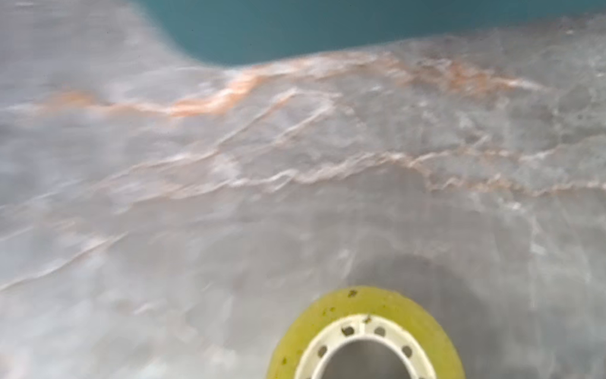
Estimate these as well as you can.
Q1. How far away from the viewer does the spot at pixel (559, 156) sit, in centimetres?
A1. 11.1 centimetres

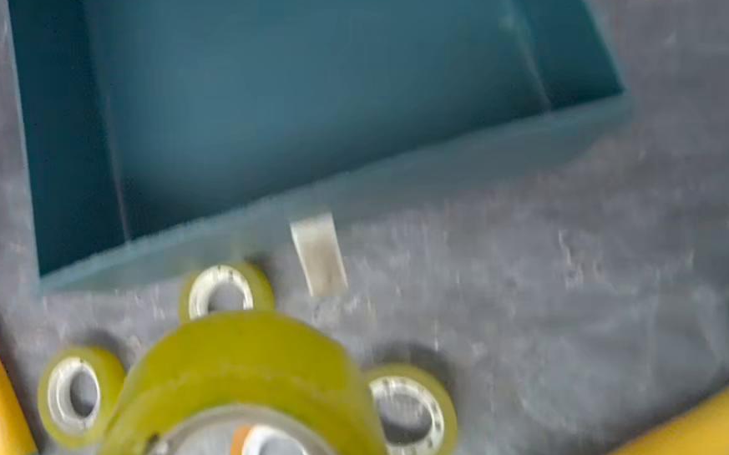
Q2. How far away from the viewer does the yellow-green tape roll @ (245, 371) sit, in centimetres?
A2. 7.1 centimetres

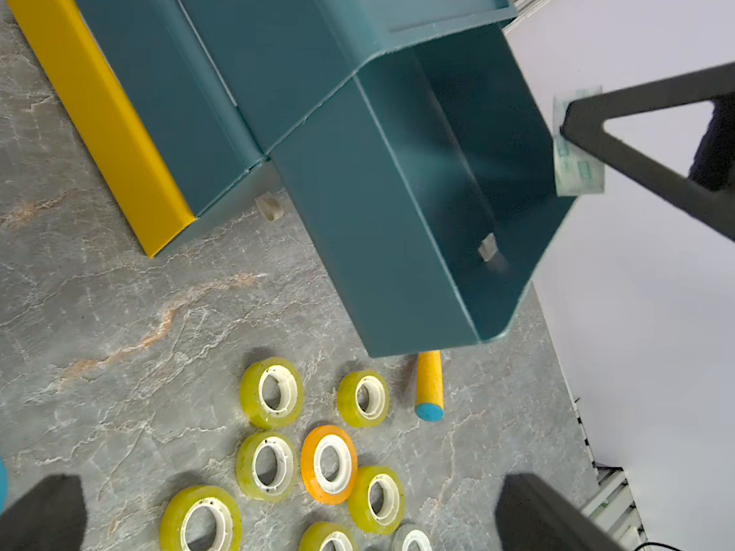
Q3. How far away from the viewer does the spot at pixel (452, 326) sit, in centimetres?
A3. 18.6 centimetres

